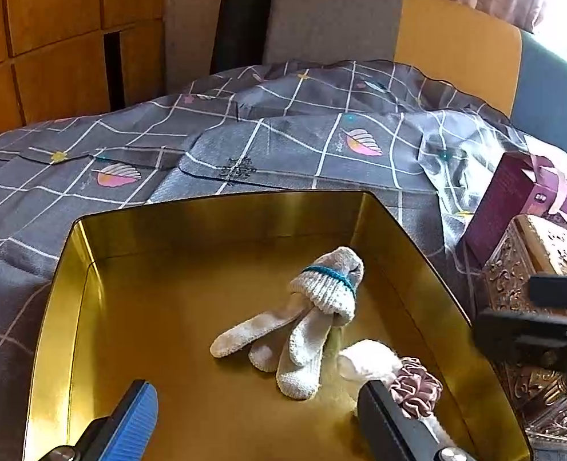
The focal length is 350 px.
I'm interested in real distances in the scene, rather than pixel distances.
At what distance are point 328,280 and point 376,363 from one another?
2.86 inches

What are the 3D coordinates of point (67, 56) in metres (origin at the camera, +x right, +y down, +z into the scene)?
(-0.599, -0.538, 0.793)

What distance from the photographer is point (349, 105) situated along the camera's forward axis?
66.2 cm

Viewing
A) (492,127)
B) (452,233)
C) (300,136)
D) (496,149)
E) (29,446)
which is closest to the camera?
(29,446)

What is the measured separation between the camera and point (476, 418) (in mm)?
187

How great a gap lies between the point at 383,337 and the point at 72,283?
25.2cm

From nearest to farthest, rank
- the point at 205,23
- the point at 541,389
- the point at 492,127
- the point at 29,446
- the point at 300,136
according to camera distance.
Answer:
the point at 29,446 < the point at 541,389 < the point at 300,136 < the point at 492,127 < the point at 205,23

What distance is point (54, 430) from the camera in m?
0.152

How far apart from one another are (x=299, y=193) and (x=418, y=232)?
0.147 meters

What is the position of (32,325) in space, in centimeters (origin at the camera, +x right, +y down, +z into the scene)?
(-20.9, 7.2, 23.1)

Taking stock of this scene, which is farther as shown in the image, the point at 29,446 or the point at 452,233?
the point at 452,233

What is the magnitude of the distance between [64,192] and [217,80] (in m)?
0.543

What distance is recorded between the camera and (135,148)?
0.455 m

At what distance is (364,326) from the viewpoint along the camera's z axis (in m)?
0.265

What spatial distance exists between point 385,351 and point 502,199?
0.770ft

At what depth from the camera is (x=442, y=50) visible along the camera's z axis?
85.3 cm

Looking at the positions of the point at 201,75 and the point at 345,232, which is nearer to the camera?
the point at 345,232

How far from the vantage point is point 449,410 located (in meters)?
0.206

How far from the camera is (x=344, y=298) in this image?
237mm

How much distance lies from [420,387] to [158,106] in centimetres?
64.3

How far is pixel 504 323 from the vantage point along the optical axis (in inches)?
4.14

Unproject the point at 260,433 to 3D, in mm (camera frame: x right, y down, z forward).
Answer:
(-13, 123, 189)

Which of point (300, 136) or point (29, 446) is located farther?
point (300, 136)
